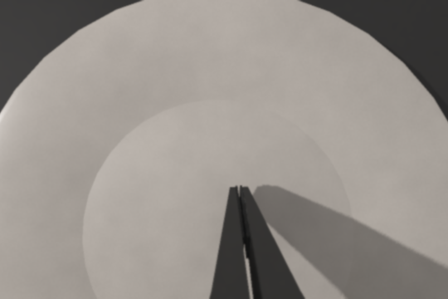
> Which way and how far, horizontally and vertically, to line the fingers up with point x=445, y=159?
0.103 m right, 0.017 m up
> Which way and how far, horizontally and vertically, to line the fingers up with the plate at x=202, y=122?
0.019 m left, 0.027 m up
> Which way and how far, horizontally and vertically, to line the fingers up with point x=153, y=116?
0.046 m left, 0.030 m up
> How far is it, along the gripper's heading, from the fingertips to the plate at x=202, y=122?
0.031 m
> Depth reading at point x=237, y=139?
0.153 m
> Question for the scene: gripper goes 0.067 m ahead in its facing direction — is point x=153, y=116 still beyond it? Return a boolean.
False
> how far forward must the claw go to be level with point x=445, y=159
0.005 m
